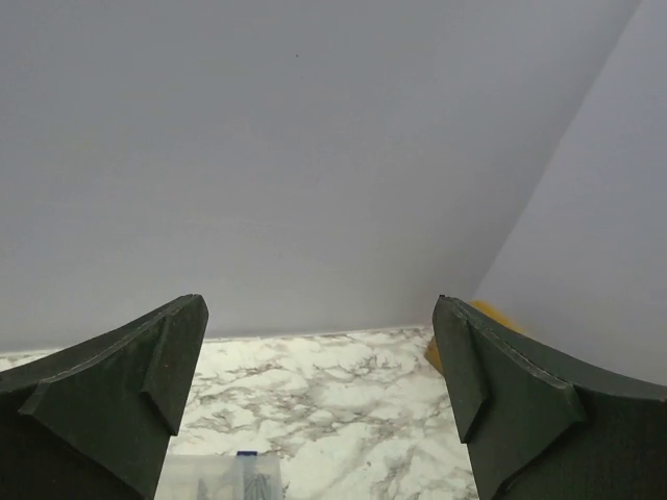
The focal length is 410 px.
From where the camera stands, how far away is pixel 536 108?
79.0 centimetres

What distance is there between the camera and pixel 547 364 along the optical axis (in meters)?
0.084

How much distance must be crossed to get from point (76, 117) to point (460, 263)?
787mm

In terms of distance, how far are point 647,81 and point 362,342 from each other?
0.743 metres

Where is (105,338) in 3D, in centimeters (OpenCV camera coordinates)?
(-5.7, 2.1, 10.1)

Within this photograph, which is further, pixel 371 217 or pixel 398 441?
pixel 371 217

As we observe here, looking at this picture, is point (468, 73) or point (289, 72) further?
point (468, 73)

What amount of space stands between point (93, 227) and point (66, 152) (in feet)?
0.350

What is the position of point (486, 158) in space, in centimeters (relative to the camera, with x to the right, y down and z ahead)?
(29.6, -19.1, 80.8)

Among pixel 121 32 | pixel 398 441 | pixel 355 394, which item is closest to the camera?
pixel 121 32

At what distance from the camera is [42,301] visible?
0.575 m

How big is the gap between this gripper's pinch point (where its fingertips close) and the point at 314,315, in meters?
0.695

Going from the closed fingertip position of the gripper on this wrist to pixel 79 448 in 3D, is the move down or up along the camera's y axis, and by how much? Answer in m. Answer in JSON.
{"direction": "down", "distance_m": 0.019}

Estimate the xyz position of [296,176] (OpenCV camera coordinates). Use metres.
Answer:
(-0.064, -0.124, 0.646)

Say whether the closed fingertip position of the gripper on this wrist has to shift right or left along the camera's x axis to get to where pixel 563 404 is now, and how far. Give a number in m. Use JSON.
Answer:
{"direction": "right", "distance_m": 0.046}

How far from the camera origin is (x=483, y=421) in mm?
108

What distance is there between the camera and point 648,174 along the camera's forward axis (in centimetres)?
74.7

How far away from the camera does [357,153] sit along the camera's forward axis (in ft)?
2.206

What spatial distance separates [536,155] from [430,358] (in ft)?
1.611

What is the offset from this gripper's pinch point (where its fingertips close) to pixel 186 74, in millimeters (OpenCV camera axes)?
(-180, -242, 351)

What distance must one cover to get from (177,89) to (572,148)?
0.788 m

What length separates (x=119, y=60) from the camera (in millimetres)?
464

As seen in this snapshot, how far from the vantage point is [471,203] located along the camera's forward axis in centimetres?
86.1

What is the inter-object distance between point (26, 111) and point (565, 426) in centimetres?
57.7

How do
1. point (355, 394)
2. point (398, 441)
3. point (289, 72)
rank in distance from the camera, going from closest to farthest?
1. point (289, 72)
2. point (398, 441)
3. point (355, 394)

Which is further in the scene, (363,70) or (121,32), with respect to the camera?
(363,70)

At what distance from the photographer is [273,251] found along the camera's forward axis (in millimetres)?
705
